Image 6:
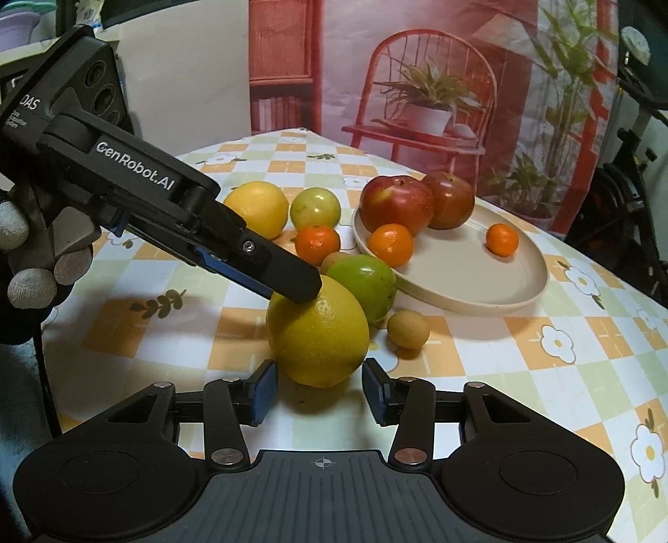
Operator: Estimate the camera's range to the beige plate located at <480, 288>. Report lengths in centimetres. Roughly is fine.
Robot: 24cm
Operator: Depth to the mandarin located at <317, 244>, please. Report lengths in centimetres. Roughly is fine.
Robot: 24cm
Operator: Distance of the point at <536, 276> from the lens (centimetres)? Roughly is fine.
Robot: 24cm
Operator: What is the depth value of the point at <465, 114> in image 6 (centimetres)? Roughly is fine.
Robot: 75cm
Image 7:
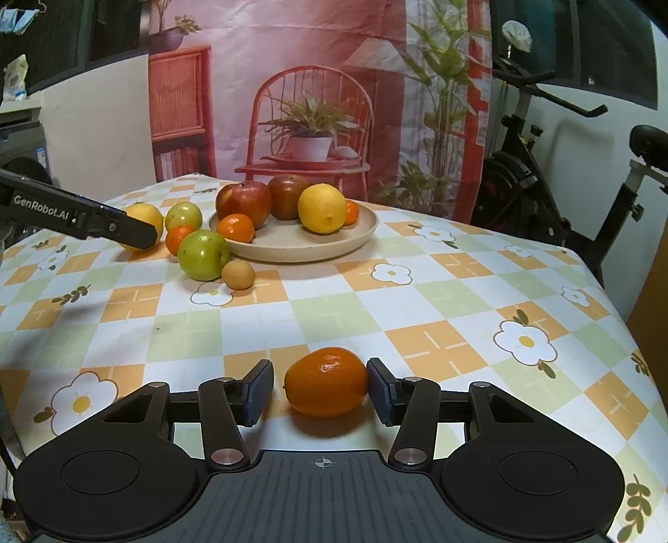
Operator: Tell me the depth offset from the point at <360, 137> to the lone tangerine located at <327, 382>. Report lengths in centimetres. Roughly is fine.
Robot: -83cm
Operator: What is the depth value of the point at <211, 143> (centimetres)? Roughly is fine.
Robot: 86cm
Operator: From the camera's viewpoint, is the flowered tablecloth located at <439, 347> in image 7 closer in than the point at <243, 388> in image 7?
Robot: no
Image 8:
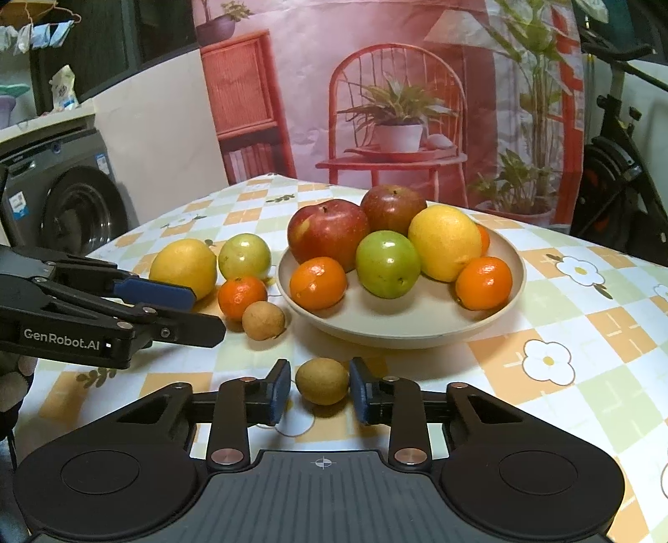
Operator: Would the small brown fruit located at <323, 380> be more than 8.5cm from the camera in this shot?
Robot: yes
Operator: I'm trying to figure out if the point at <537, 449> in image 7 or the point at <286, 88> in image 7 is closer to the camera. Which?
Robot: the point at <537, 449> in image 7
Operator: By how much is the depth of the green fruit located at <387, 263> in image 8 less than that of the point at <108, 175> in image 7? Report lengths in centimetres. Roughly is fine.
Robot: 86cm
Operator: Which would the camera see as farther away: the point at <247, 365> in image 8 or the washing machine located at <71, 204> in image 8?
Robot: the washing machine located at <71, 204> in image 8
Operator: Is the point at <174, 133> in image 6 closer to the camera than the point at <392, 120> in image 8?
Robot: no
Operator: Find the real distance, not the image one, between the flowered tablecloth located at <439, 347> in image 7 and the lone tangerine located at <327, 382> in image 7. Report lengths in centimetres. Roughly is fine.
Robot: 11cm
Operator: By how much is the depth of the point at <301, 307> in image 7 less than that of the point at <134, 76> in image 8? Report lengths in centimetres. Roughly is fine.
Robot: 64cm
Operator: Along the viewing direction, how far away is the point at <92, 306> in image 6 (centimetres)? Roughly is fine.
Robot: 21cm
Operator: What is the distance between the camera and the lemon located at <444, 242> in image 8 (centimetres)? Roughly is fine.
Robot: 20cm
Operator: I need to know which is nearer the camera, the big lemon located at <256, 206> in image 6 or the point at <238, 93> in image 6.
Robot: the big lemon located at <256, 206> in image 6
